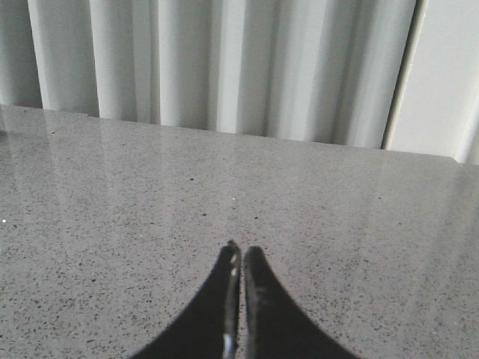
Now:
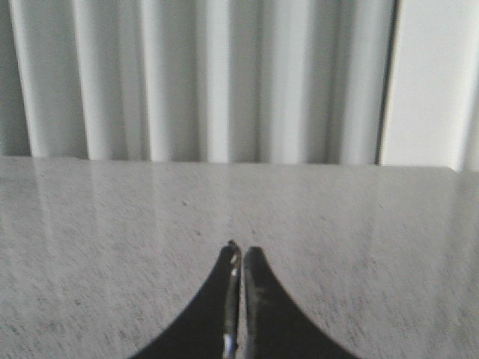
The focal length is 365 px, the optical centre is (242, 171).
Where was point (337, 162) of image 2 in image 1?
[344, 143]
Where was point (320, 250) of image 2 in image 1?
[317, 243]
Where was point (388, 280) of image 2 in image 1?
[376, 280]
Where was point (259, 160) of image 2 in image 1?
[267, 134]
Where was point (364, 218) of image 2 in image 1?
[362, 211]
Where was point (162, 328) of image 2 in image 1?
[168, 314]
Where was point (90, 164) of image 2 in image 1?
[100, 123]
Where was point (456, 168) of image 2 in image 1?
[459, 160]
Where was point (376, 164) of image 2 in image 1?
[382, 149]
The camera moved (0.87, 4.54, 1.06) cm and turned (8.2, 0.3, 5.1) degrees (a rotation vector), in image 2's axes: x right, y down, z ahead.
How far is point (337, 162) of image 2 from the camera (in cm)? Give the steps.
Match in image 1: (344, 143)
Lens distortion: small
With the camera's turn undone = (344, 143) rotated by (-8.2, -0.3, -5.1) degrees = (341, 186)
Shift in y = 186 - 162 = 24 px
Pixels from centre = 186 - 171 = 15 px
Depth = (focal length * move down - pixels from centre * move ahead) / shift = (365 * 4.54 - 15 * 1.06) / 24 = (1657.1 - 15.9) / 24 = 1641.2 / 24 = 68.4 cm
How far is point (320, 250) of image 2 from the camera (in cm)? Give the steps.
Match in image 1: (317, 243)
Lens distortion: small
With the camera's turn undone = (317, 243) rotated by (-8.2, -0.3, -5.1) degrees = (327, 292)
Shift in y = 292 - 250 = 42 px
Pixels from centre = 292 - 171 = 121 px
Depth = (focal length * move down - pixels from centre * move ahead) / shift = (365 * 4.54 - 121 * 1.06) / 42 = (1657.1 - 128.26) / 42 = 1528.84 / 42 = 36.4 cm
